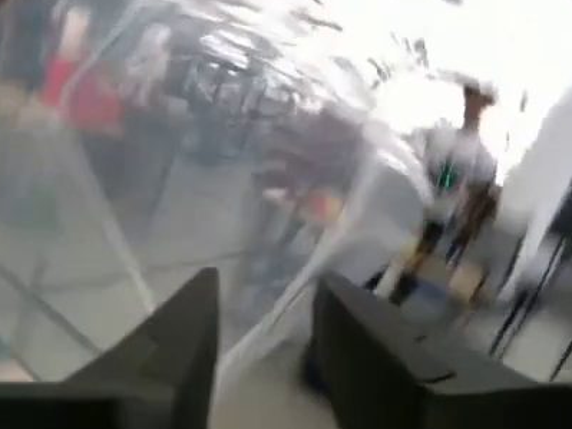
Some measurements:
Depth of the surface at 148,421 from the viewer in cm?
4cm
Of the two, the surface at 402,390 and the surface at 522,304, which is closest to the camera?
the surface at 402,390
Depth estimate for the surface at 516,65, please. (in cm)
321cm
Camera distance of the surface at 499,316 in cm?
278cm
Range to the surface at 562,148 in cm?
309cm
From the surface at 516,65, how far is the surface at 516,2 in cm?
39cm
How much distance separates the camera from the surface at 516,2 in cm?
316cm
